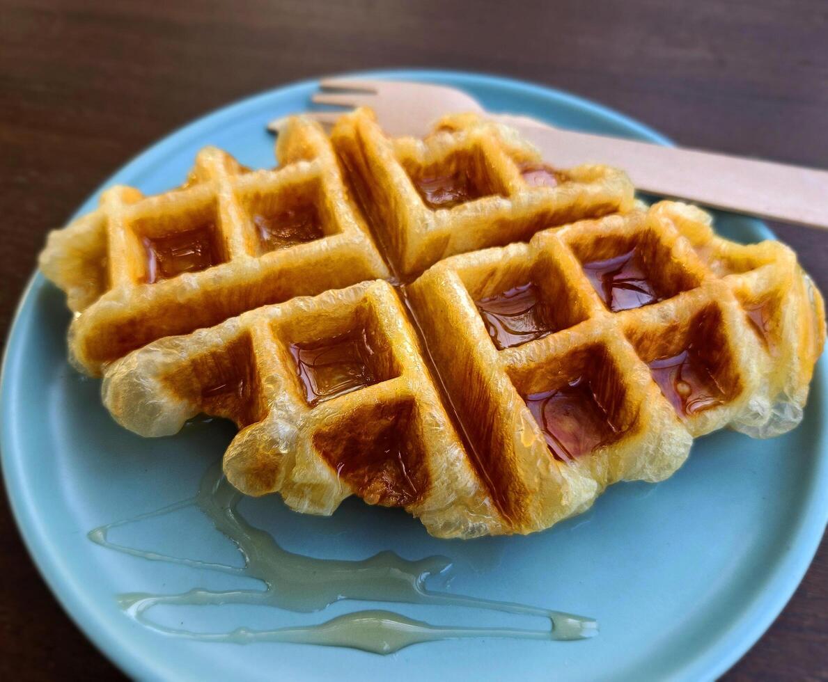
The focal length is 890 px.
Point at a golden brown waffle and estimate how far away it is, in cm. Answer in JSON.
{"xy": [506, 371], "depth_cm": 15.2}
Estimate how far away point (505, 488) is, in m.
0.150
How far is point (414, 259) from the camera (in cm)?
17.2
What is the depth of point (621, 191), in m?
0.174
